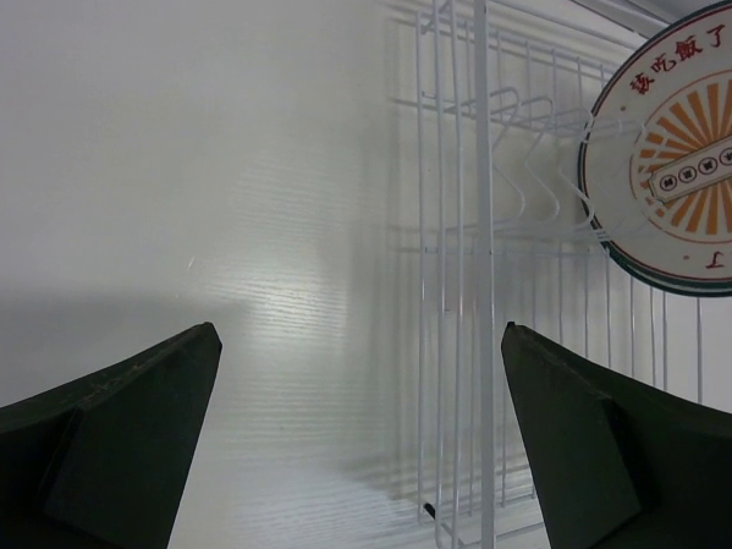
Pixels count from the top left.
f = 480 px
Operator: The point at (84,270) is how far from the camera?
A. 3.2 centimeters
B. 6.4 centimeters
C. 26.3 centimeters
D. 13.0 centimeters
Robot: C
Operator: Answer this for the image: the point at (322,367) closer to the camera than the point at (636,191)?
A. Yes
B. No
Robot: A
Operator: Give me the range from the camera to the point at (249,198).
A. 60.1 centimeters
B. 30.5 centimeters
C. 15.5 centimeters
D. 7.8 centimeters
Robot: B
